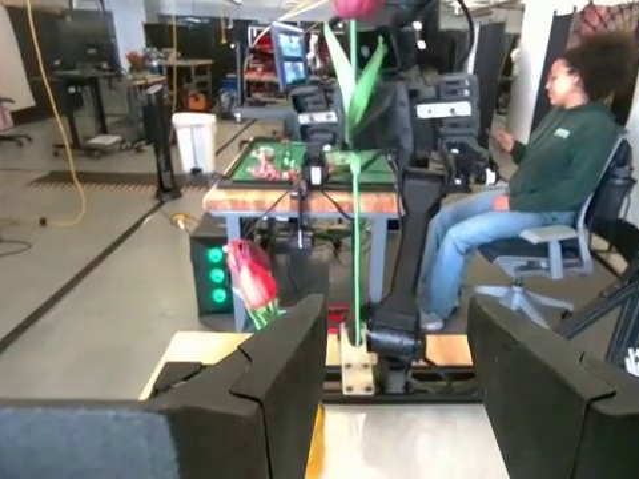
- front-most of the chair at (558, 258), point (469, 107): point (469, 107)
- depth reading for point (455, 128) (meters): 0.38
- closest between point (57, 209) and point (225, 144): point (57, 209)
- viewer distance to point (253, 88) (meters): 3.59
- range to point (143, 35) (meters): 5.09
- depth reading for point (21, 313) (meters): 2.48
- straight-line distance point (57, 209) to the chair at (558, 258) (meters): 3.85
